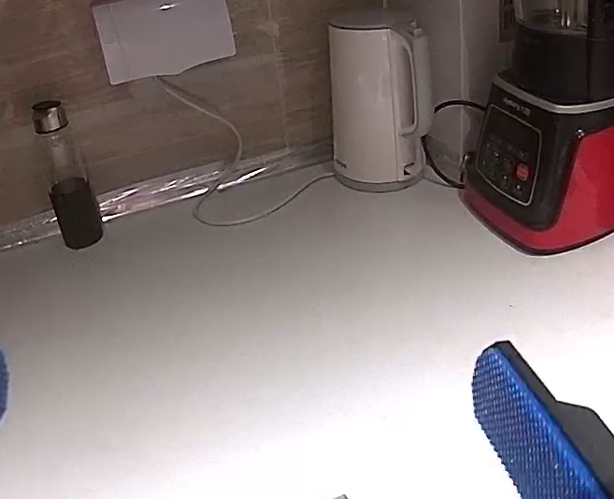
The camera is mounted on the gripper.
- depth diff point column 240, row 323 - point column 296, row 490: 18.6 cm
- line length point column 153, row 7 to point column 296, row 490: 62.3 cm
- depth at point column 554, row 266: 67.7 cm
- point column 153, row 7 range from camera: 71.3 cm
- nearer the camera, point column 562, row 159 or point column 18, row 274: Point column 562, row 159
